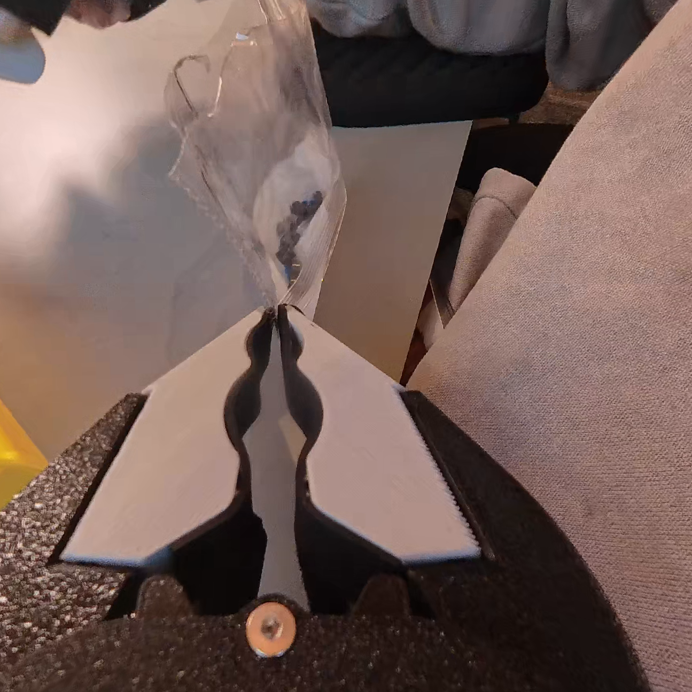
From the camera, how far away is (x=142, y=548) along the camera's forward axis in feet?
0.197

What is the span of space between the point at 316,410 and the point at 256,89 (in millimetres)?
108

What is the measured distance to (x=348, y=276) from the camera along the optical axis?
0.232 meters

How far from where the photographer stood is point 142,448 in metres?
0.077

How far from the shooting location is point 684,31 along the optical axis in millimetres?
150

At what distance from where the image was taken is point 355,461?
0.080 meters

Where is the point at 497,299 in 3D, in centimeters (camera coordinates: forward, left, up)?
(16.9, -5.4, 1.7)

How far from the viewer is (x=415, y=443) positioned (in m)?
0.086

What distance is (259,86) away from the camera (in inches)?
5.44

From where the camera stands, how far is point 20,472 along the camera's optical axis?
12.0 centimetres

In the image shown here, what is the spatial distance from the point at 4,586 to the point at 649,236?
16.6 centimetres

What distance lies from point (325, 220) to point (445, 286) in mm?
109

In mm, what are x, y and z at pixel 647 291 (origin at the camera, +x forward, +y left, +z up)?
(130, -79, 14)

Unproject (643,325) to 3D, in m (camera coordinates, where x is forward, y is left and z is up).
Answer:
(0.128, -0.077, 0.005)

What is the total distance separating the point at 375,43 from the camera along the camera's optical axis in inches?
12.17
